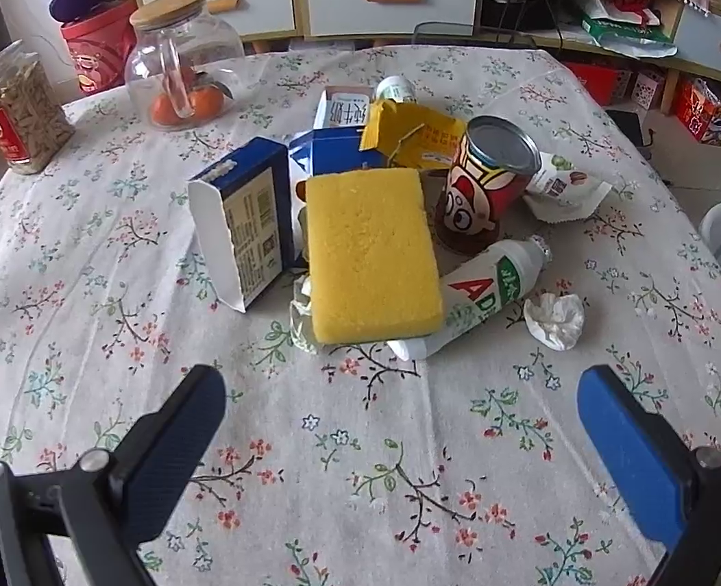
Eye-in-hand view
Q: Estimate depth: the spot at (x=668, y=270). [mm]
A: approx. 257 millimeters
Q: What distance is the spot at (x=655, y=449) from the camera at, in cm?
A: approx. 6.7 centimeters
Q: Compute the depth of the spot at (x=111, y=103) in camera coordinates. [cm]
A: approx. 44.0 centimeters
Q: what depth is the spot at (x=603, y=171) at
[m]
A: approx. 0.325 meters
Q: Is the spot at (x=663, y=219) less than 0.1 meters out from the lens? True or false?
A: false
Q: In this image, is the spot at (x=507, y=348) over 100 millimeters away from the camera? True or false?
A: true
